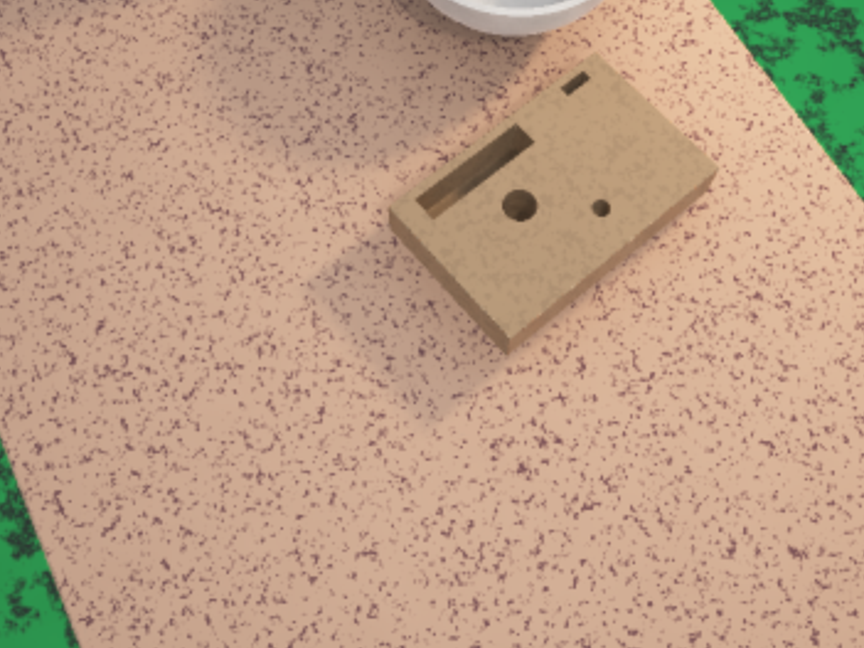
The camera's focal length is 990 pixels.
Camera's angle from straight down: 20°
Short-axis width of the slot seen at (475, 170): 1.7 cm
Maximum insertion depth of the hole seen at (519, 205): 2.6 cm
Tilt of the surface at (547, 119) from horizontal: 0°
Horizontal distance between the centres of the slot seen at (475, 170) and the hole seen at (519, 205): 3.3 cm
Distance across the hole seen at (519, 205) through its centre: 2.0 cm
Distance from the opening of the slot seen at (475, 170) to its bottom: 2.6 cm
